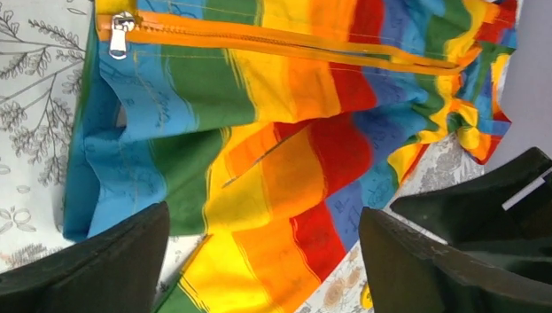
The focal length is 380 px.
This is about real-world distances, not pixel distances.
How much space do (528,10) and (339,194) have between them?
0.570 m

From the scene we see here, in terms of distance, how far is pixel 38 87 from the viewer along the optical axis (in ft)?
0.658

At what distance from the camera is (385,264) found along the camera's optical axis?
0.114 meters

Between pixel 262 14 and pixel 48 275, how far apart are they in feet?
0.816

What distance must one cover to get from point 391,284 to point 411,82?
0.384 metres

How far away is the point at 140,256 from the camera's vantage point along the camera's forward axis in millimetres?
114

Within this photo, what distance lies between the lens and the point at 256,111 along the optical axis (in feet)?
0.878

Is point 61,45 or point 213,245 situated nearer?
point 61,45

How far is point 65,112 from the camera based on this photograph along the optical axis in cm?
21.2

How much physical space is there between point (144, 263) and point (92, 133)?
0.438 feet

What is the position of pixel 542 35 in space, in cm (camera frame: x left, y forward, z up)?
(-48.0, 69.5, 21.7)

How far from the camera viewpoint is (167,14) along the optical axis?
230 millimetres

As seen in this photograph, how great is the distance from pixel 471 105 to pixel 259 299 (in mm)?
418

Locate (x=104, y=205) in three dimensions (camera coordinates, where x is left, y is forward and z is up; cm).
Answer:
(9.3, 20.4, -2.6)

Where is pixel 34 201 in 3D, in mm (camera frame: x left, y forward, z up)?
(137, 211, -26)

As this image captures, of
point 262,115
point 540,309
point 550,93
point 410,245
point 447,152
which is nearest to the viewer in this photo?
point 540,309

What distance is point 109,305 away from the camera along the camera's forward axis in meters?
0.092

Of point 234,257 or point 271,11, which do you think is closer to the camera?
point 271,11

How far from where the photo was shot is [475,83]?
0.573 m

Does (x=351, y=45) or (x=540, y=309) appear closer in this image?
(x=540, y=309)

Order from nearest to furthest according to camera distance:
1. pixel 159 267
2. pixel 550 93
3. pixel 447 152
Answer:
pixel 159 267
pixel 447 152
pixel 550 93

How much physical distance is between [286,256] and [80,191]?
0.222 m

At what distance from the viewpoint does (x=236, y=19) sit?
270mm
